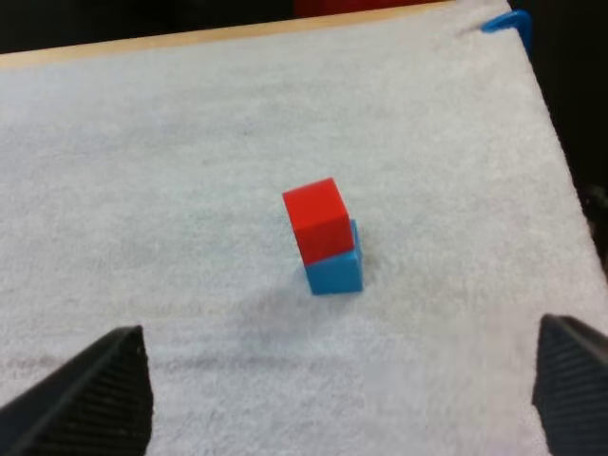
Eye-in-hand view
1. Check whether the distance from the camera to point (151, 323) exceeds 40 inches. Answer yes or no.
No.
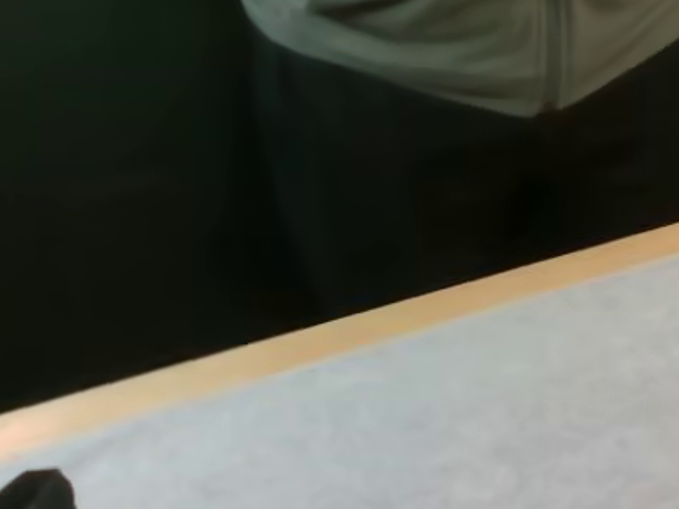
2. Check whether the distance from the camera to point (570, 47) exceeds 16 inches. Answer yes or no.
Yes.
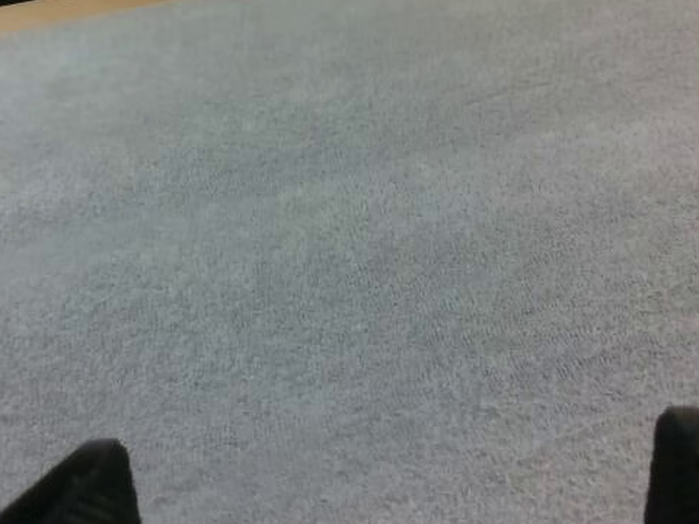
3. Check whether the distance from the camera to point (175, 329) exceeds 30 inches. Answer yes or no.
No.
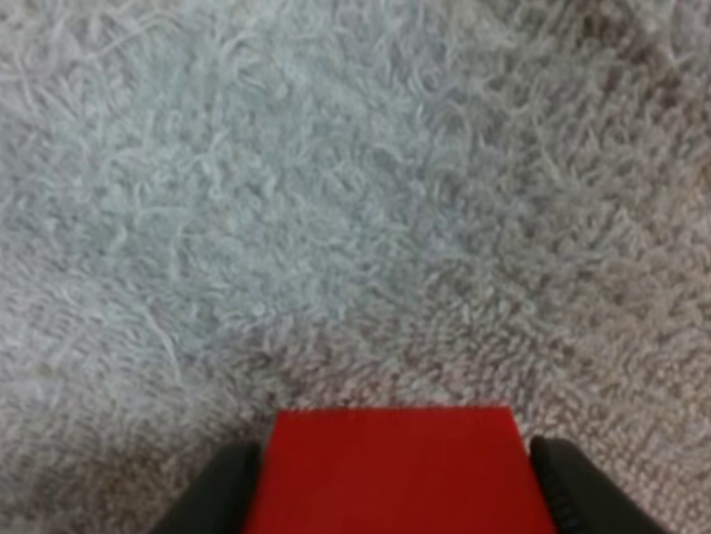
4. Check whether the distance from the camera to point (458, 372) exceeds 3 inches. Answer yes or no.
Yes.
